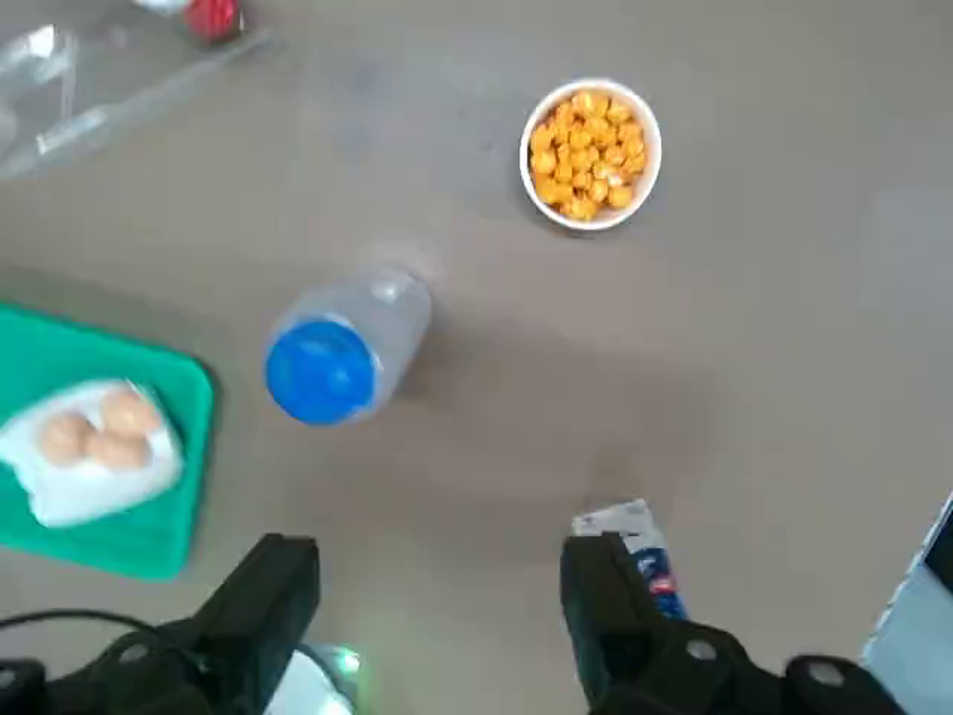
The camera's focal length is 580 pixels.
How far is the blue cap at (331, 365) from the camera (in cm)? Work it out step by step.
Physical size ≈ 6.4 cm
Opposite edges: (275, 400), (365, 345)
Size in pixels = √((365 - 275)² + (400 - 345)²) = 105 px
Depth = focal length · physical size / size in pixels = 580 · 6.4 / 105 = 35.4 cm
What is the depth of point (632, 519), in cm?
58.8
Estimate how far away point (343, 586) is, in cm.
66.3
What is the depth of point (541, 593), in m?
0.663
